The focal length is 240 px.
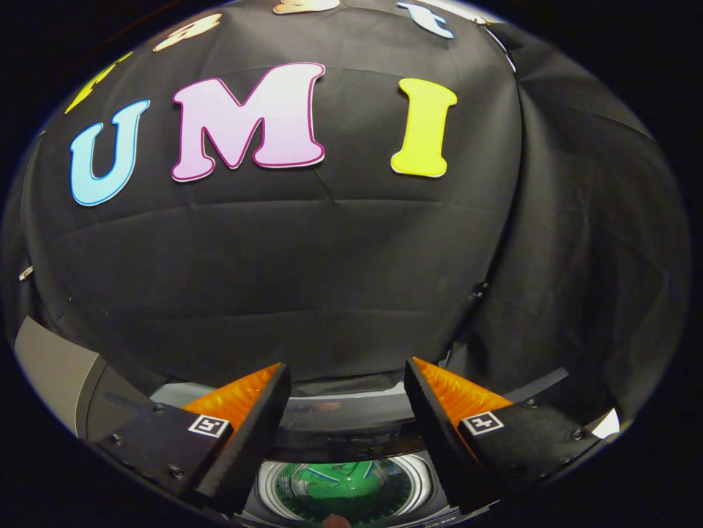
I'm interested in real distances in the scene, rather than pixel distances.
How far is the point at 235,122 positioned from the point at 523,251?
0.89 metres

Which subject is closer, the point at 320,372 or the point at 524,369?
the point at 524,369

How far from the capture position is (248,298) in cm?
62.1

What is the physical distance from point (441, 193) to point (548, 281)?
1.483 ft

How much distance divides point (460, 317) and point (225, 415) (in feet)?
3.10

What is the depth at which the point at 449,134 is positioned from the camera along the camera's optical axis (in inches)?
19.05

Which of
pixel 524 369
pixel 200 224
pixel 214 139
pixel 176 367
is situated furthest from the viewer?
pixel 176 367

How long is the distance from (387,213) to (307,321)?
439 mm

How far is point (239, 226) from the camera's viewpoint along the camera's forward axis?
51.5 cm

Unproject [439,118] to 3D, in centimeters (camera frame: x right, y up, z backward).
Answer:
(22.5, 42.7, -45.6)

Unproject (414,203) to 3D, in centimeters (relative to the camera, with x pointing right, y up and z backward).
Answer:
(16.1, 17.9, -57.6)

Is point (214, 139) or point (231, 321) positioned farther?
point (231, 321)

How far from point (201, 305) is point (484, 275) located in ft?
3.13

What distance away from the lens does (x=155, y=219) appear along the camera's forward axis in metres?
0.43

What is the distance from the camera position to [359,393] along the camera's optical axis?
1.14m

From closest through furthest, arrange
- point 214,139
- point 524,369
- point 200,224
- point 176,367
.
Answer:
point 214,139, point 200,224, point 524,369, point 176,367

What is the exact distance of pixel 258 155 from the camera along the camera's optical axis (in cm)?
43.9

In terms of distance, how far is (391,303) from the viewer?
73.4 centimetres

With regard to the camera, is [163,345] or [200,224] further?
[163,345]

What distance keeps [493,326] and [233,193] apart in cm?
96.0

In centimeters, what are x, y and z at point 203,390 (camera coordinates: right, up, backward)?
(-82.4, -80.0, -91.9)

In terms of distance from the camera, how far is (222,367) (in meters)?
0.75

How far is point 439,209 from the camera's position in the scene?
596 millimetres
